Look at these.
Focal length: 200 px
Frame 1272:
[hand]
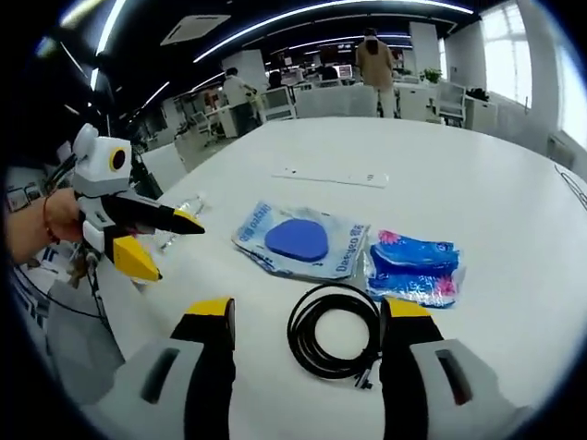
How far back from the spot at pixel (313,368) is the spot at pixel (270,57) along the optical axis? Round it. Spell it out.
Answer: Two hundred forty-two centimetres
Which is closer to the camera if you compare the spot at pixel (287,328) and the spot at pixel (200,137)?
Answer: The spot at pixel (287,328)
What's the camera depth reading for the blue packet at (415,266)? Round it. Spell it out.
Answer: Twenty-one centimetres
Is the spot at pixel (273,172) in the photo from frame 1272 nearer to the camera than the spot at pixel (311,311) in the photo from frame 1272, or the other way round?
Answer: The spot at pixel (311,311) in the photo from frame 1272
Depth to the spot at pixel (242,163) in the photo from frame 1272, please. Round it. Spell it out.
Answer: Sixty-five centimetres
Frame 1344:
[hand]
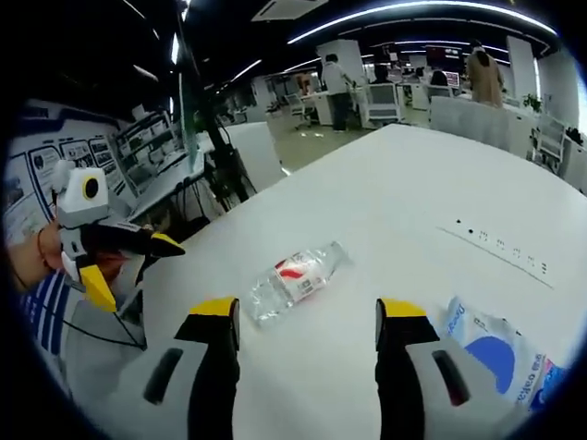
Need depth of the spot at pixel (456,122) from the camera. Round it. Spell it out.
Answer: Fifty-nine centimetres
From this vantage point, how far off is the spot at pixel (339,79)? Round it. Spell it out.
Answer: Two hundred sixty-eight centimetres
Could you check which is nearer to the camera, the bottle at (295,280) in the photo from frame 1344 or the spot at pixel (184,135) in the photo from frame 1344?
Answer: The bottle at (295,280) in the photo from frame 1344
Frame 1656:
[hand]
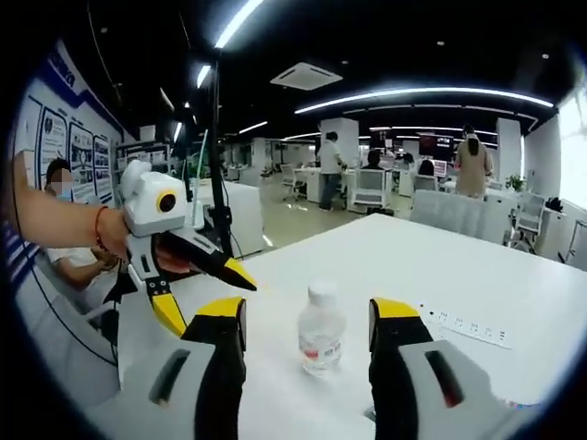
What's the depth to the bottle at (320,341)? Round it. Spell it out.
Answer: Nineteen centimetres
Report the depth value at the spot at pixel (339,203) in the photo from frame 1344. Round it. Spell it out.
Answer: Forty-two centimetres
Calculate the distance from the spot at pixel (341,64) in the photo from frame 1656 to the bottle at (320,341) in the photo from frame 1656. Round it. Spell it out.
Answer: Three hundred forty-two centimetres
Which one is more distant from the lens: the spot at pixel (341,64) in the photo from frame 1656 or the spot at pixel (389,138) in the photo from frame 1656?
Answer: The spot at pixel (389,138) in the photo from frame 1656
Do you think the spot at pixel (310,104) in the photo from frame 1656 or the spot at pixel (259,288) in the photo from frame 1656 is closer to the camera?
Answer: The spot at pixel (259,288) in the photo from frame 1656
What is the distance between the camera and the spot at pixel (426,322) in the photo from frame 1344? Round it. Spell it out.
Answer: Six centimetres
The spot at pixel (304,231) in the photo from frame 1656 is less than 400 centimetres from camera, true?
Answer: Yes
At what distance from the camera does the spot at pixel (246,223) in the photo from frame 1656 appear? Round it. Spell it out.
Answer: Two hundred two centimetres
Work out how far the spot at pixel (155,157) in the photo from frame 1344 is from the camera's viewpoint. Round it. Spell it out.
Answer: Three hundred thirty-five centimetres
